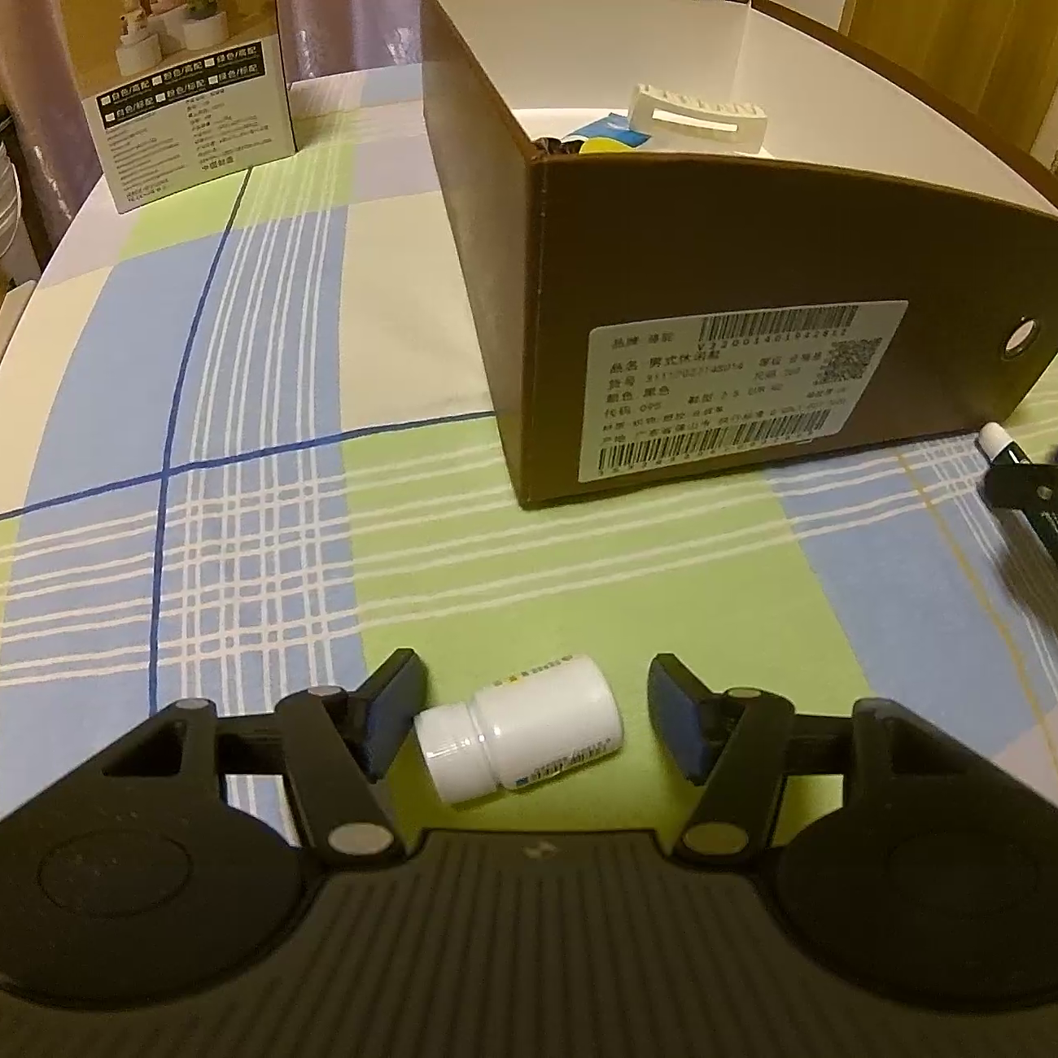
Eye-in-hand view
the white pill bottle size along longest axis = 1.8 inches
